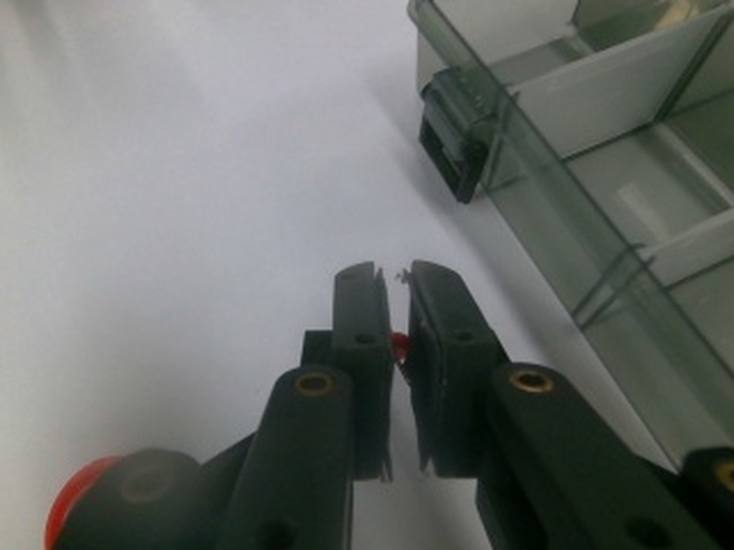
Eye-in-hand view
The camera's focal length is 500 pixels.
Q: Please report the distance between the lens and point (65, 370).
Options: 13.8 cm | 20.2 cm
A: 13.8 cm
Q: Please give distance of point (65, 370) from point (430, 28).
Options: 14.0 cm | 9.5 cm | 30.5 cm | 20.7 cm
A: 14.0 cm
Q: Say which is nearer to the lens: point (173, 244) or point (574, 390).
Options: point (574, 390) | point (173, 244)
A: point (574, 390)
